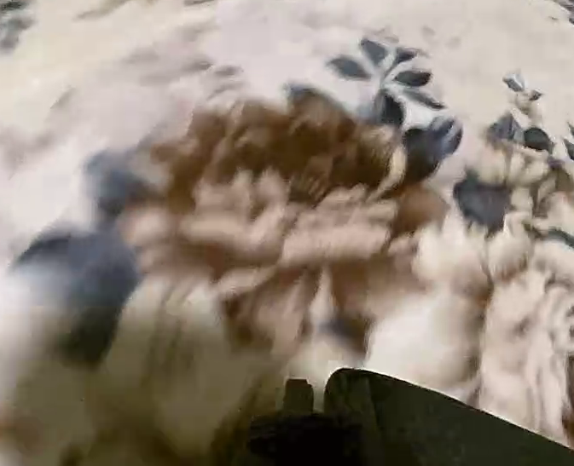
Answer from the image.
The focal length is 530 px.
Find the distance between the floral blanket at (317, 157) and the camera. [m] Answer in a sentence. The range from the camera to the floral blanket at (317, 157) is 0.295 m.
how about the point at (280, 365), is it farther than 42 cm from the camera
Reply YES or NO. NO.
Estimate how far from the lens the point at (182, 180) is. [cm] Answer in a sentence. The point at (182, 180) sits 27.1 cm from the camera.
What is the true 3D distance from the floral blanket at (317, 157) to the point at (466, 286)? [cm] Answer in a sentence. From the floral blanket at (317, 157) to the point at (466, 286) it is 11.1 cm.
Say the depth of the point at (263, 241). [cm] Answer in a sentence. The camera is separated from the point at (263, 241) by 26.5 cm.
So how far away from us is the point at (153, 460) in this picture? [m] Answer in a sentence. The distance from the camera to the point at (153, 460) is 0.201 m.
